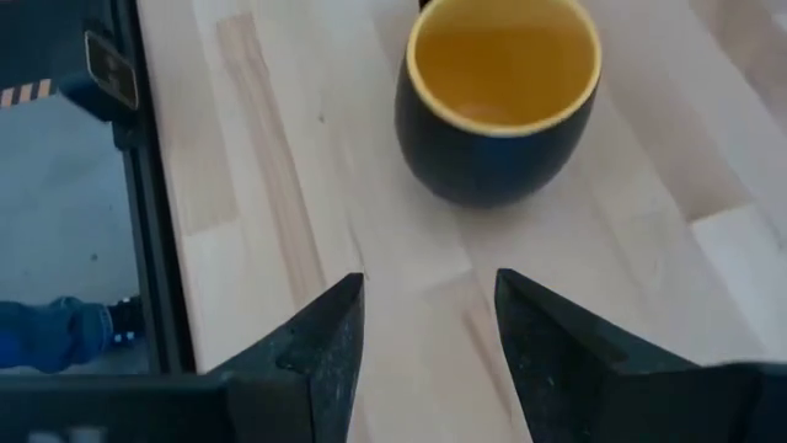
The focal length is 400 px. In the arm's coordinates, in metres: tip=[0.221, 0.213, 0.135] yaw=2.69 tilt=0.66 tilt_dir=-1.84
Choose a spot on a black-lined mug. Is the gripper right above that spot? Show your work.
Black-lined mug: at (501, 65)
Where the gripper would land: (442, 318)
Offset right in the picture: about 0.039 m
Offset up in the picture: about 0.139 m
Picture right, in the arm's axes = (cos(yaw), sin(yaw)) = (cos(2.69), sin(2.69)) = (-0.900, 0.436)
Picture up, in the arm's axes = (-sin(yaw), cos(yaw)) = (-0.436, -0.900)
Move = offset right * picture right + offset up * picture up = 0.039 * (-0.900, 0.436) + 0.139 * (-0.436, -0.900) = (-0.096, -0.108) m
Target = tip + move = (0.221, 0.213) + (-0.096, -0.108) = (0.125, 0.105) m
Length of the move = sqrt((-0.096)^2 + (-0.108)^2) = 0.144 m
Lined up (within 0.02 m)? 0.144 >= 0.02, so no
